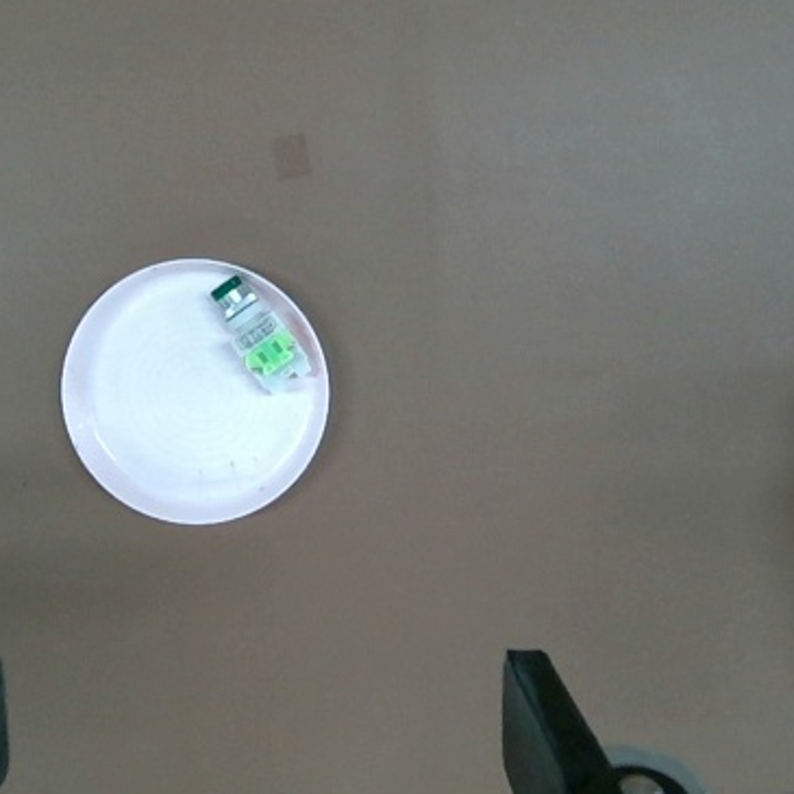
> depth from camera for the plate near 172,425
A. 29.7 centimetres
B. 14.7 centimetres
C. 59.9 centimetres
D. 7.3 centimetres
C
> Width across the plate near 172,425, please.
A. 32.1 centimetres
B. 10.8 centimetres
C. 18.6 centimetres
C
